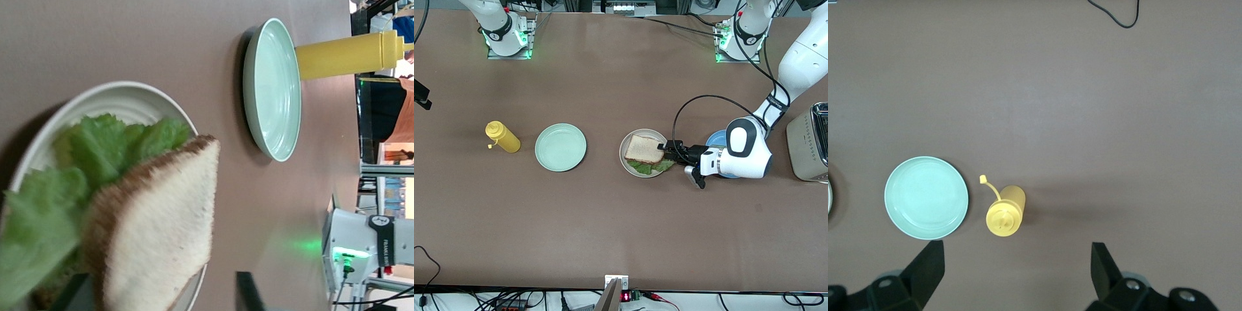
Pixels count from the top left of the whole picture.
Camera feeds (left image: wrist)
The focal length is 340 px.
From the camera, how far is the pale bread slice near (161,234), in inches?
Estimated at 8 in.
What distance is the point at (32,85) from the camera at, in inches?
8 in from the camera.
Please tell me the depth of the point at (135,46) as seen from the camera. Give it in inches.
About 11 in from the camera.
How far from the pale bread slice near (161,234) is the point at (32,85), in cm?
Somewhere around 12 cm.
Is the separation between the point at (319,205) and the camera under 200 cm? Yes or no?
yes
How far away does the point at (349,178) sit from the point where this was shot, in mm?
It's roughly 1278 mm from the lens.
